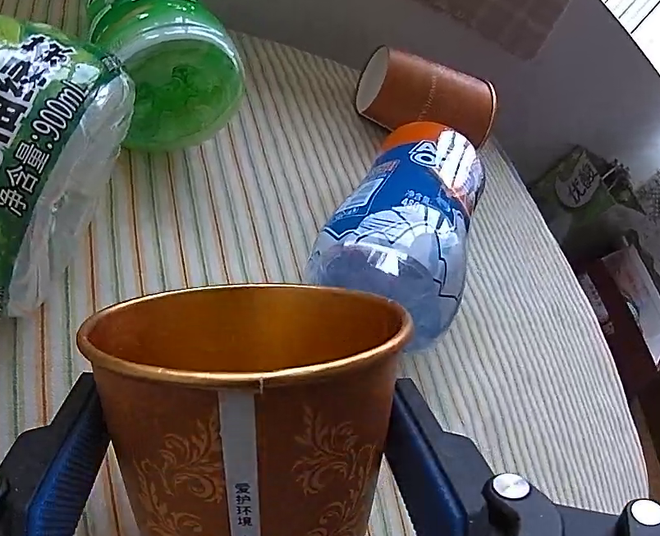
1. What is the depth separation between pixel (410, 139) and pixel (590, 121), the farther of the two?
42 cm.
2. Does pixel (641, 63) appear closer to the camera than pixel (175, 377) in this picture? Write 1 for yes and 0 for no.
0
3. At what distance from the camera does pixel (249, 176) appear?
24 cm.
